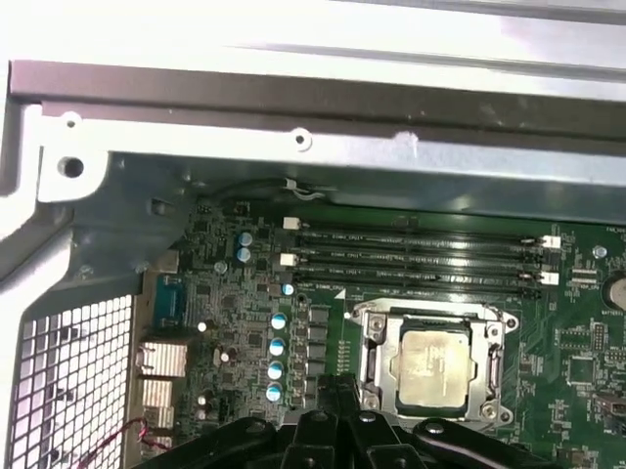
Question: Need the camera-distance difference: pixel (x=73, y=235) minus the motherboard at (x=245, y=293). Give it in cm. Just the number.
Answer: -13.1

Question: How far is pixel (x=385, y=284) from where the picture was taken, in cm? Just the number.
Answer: 23.1

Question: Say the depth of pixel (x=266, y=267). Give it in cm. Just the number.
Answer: 23.1

